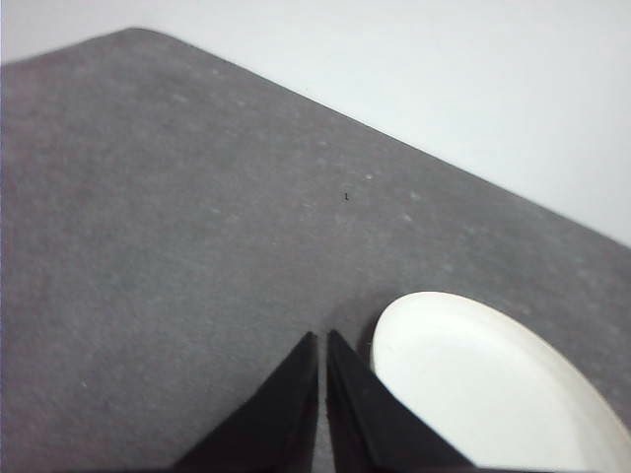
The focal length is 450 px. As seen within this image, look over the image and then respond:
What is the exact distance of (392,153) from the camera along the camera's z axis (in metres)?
0.67

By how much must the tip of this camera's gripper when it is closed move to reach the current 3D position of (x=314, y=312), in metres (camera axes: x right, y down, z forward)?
(-0.007, 0.024, 0.191)

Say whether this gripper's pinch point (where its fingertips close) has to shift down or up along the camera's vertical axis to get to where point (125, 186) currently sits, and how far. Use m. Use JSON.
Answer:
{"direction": "up", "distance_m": 0.067}

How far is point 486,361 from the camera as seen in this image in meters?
0.35

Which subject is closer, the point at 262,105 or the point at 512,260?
the point at 512,260

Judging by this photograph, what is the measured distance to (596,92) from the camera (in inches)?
26.56

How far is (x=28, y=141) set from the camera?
13.04 inches

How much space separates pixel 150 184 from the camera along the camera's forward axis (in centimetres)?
35.2

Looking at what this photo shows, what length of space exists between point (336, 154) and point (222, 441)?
0.52 m

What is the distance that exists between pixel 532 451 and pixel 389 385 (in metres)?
0.11

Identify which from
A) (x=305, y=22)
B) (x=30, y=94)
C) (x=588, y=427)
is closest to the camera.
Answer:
(x=588, y=427)

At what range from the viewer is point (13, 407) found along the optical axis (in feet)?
0.61

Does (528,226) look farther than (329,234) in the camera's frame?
Yes

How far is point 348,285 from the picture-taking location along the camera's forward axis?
14.08 inches

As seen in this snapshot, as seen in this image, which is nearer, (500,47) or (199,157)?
(199,157)

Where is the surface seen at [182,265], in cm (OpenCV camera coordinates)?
(-9.3, 1.9, 29.7)

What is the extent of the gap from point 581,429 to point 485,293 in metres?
0.15

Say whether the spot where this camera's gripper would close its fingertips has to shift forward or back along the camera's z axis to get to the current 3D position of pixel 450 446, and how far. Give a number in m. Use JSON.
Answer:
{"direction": "back", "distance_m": 0.053}

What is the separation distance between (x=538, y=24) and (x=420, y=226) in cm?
36.6

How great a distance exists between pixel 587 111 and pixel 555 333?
16.57 inches

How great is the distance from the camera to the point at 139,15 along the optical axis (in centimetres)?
65.4

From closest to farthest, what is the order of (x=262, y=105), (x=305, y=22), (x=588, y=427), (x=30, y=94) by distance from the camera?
1. (x=588, y=427)
2. (x=30, y=94)
3. (x=262, y=105)
4. (x=305, y=22)

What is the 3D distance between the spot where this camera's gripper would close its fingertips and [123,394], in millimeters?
138

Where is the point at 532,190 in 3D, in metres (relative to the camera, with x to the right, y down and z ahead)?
(0.358, -0.079, 0.767)

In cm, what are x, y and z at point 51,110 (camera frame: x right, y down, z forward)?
(-22.6, -10.5, 37.5)

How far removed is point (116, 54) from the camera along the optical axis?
1.724 feet

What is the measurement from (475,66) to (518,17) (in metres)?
0.08
